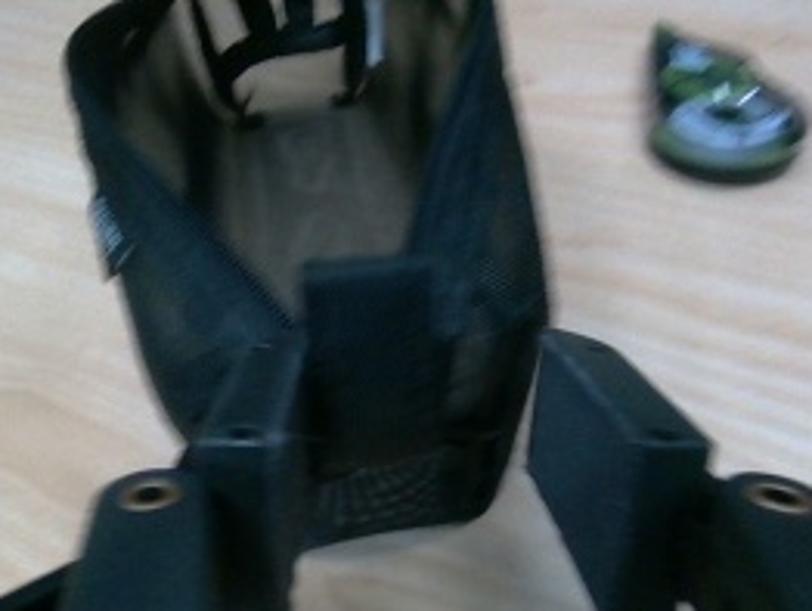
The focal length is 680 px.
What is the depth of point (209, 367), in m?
0.102
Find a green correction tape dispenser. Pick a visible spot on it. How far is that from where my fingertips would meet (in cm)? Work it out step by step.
Where the fingertips would meet: pixel (408, 395), depth ≈ 11.2 cm
Green correction tape dispenser: pixel (732, 125), depth ≈ 22.3 cm
Forward = object depth − fingertip depth = 22.3 − 11.2 = 11.1 cm
Right of the fingertips ≈ 11.7 cm
Down from the fingertips ≈ -8.3 cm
Total distance = √(forward² + right² + down²) = √(11.1² + 11.7² + (-8.3)²) = 18.1 cm
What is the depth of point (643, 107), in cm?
26.0
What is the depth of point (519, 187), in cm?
13.1
